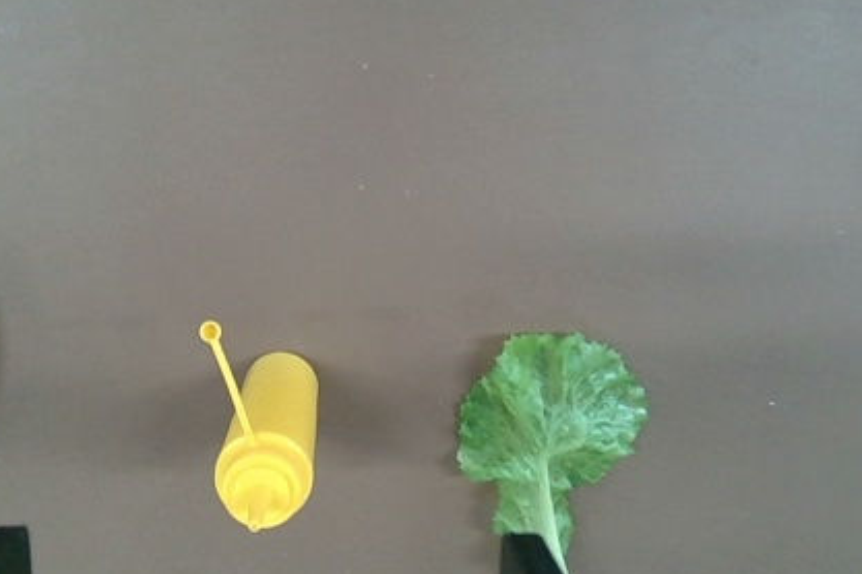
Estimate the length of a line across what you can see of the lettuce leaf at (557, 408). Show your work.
Real size ≈ 13.4 cm
Endpoints: (492, 522), (596, 341)
Size in pixels = √((596 − 492)² + (522 − 341)²) = 209 px
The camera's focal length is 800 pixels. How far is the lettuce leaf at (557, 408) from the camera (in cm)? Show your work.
Depth = focal length × real size / size in pixels = 800 × 13.4 / 209 = 51.3 cm
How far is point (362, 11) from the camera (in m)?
0.481
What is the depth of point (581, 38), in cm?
48.2
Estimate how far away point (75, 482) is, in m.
0.535
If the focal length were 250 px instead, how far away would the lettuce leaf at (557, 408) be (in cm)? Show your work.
Depth = focal length × real size / size in pixels = 250 × 13.4 / 209 = 16.0 cm
